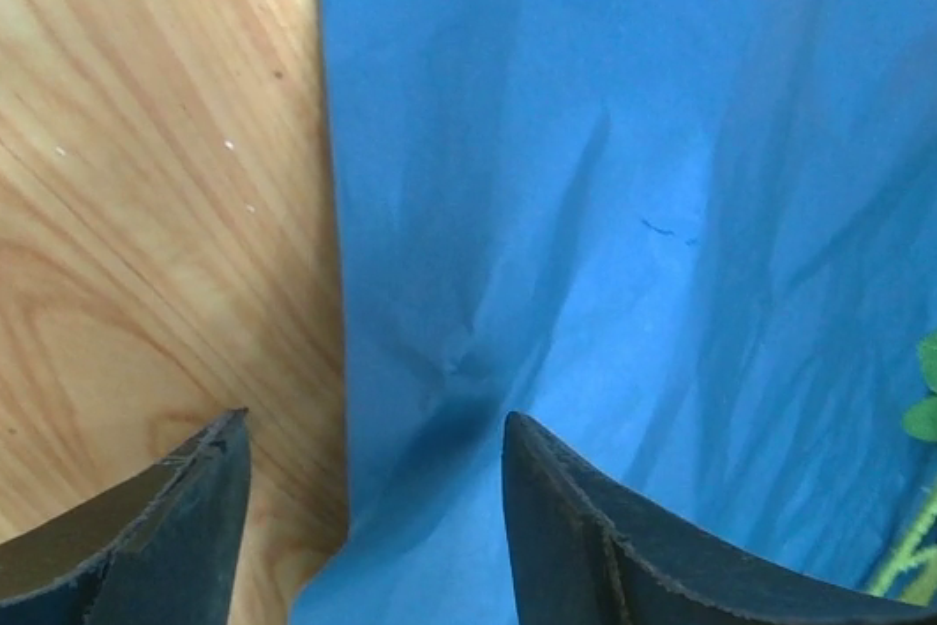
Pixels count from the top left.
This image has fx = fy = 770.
Operator: Looking at the image, is the blue paper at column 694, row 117 situated on the gripper's left or right?
Robot: right
Operator: How much more forward travel do the fingers need to be level with the blue paper? [millimeters]
Robot: 80
